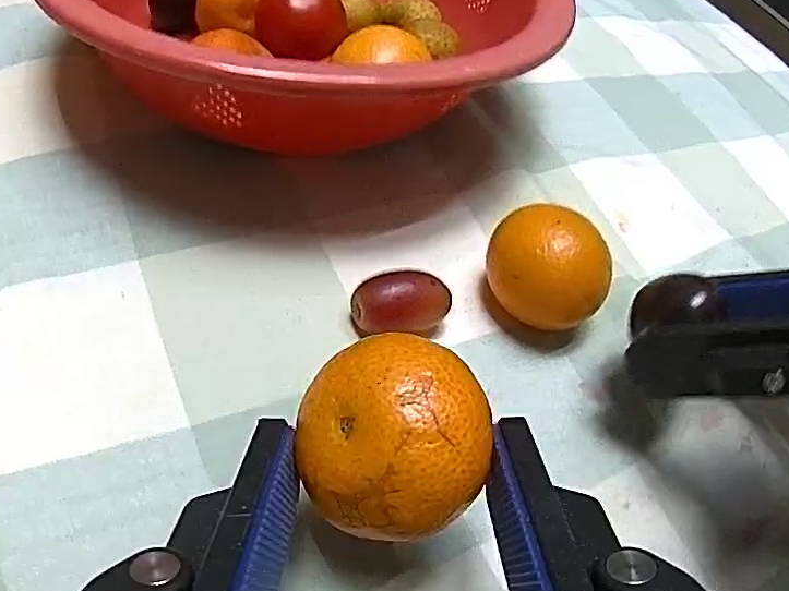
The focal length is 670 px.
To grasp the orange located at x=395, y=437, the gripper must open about 3.4 cm.
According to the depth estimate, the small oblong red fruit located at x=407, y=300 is 17.7 cm from the camera.
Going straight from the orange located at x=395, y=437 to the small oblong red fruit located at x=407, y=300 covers 7.3 cm.
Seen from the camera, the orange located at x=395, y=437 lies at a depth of 10.7 cm.
